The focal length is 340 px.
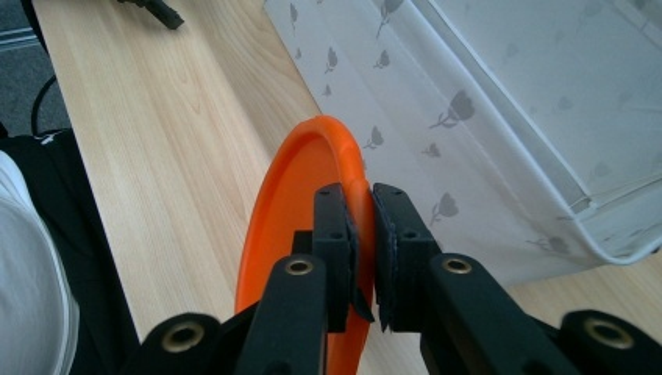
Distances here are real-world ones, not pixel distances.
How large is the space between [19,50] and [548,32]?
5.081 feet

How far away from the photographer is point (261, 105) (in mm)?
412

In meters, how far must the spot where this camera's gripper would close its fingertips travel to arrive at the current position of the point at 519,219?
0.138

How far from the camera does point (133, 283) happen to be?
0.304 meters

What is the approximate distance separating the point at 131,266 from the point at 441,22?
0.532 meters

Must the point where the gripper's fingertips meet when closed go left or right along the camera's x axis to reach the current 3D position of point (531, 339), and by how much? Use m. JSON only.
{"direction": "right", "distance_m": 0.022}

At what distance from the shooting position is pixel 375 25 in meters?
0.260

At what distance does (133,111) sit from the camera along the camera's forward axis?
37.9 centimetres

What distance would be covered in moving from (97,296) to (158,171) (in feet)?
0.461

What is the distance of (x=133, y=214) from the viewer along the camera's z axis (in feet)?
1.083

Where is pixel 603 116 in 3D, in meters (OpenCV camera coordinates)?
(0.315, -0.082, 0.389)

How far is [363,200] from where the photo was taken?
0.106 m

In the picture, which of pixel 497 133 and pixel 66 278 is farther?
pixel 66 278

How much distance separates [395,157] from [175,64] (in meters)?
0.303

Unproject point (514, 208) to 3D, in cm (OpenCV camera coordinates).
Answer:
(11.0, 1.3, 20.3)

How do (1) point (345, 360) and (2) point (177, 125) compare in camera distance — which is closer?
(1) point (345, 360)

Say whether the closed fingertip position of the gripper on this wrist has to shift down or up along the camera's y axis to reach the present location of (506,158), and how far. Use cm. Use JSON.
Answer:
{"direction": "up", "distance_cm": 2.3}

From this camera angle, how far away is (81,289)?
1.115 ft

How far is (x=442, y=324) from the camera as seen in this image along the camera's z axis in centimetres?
6.9

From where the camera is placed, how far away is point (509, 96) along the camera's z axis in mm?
481

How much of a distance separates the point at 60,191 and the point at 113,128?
0.328 ft

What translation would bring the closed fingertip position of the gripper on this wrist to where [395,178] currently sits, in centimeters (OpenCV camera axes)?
(5.1, -1.4, 19.9)

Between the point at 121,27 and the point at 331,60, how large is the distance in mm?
291

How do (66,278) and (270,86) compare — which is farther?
(270,86)

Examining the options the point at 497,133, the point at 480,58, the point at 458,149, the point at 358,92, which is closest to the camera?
the point at 497,133

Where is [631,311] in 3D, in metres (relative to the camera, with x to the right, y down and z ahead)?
(0.330, 0.136, 0.369)

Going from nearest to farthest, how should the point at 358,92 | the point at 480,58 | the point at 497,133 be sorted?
the point at 497,133 → the point at 358,92 → the point at 480,58
